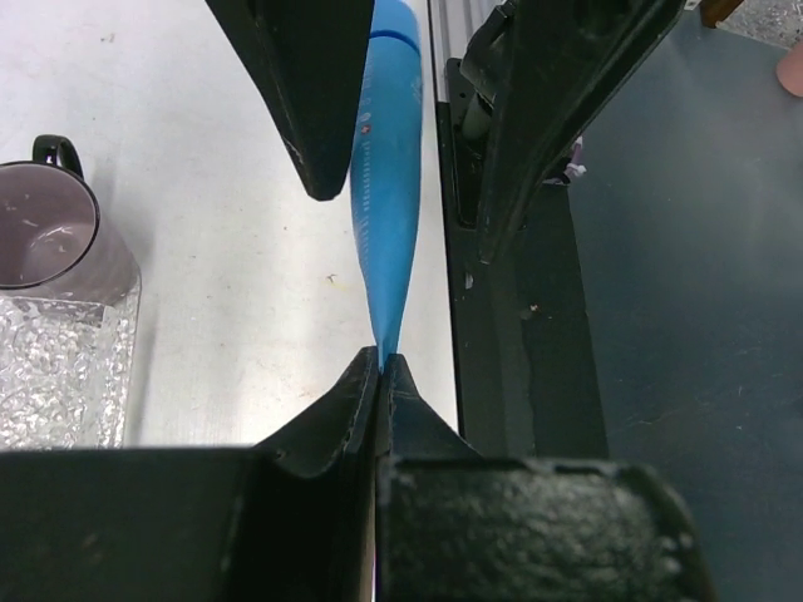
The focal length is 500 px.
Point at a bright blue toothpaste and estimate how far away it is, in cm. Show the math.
Position in the image: (385, 157)
Edge pixels: (350, 182), (419, 183)
Size in pixels = √((419 - 350)² + (183 - 182)²) = 69 px
Actual size ≈ 2.2 cm
Distance from the camera = focal length × actual size / size in pixels = 500 × 2.2 / 69 = 15.9 cm
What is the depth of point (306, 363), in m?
0.40
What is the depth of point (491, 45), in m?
0.38
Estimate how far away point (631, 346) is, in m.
0.47
